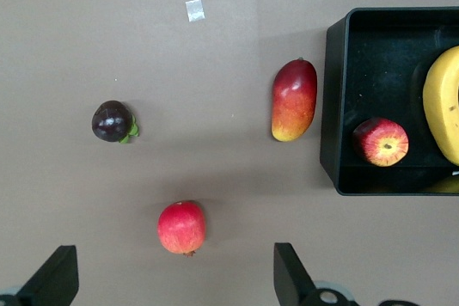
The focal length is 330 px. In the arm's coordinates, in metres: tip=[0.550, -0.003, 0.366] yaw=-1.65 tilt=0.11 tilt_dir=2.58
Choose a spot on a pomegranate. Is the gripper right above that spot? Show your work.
Pomegranate: at (180, 228)
Spot straight below the gripper: (204, 120)
Offset right in the image: about -0.035 m
Offset up in the image: about -0.150 m
Image right, in the arm's axes = (cos(yaw), sin(yaw)) = (cos(-1.65), sin(-1.65)) = (-0.079, -0.997)
Image up, in the arm's axes = (-sin(yaw), cos(yaw)) = (0.997, -0.079)
Move = offset right * image right + offset up * image up = -0.035 * (-0.079, -0.997) + (-0.150) * (0.997, -0.079) = (-0.147, 0.047) m
New position = tip + move = (0.550, -0.003) + (-0.147, 0.047) = (0.403, 0.044) m
Distance to move = sqrt((-0.147)^2 + 0.047^2) = 0.154 m
Lined up (within 0.02 m)? 0.154 >= 0.02, so no
